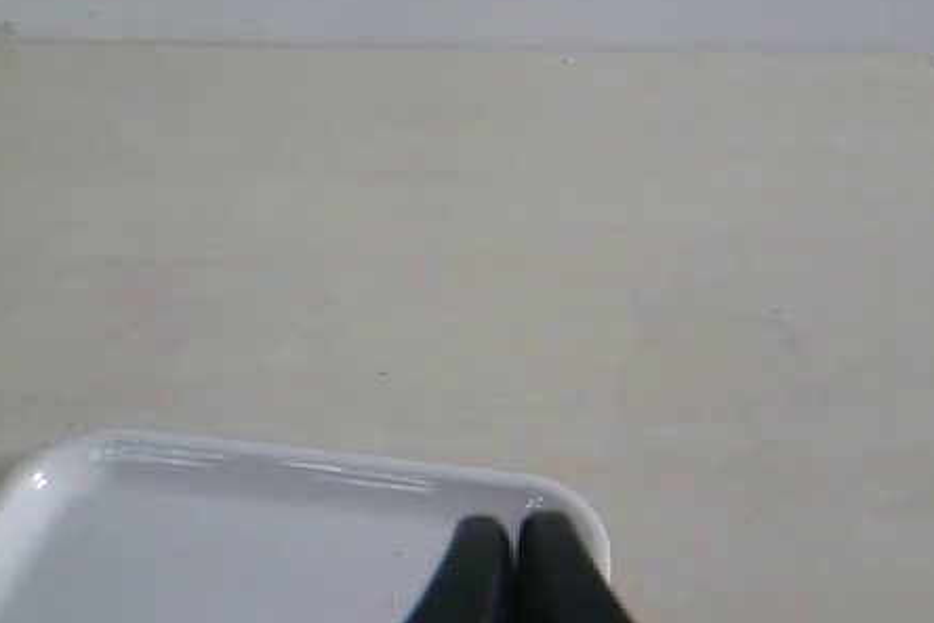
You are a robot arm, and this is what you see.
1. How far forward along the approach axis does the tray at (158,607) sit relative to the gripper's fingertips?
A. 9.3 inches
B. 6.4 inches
B
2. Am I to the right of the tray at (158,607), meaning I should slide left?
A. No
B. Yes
B
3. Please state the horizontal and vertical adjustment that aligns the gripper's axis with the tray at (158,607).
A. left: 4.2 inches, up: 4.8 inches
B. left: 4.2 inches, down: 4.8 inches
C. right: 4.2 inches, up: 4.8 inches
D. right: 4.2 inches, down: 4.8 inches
B
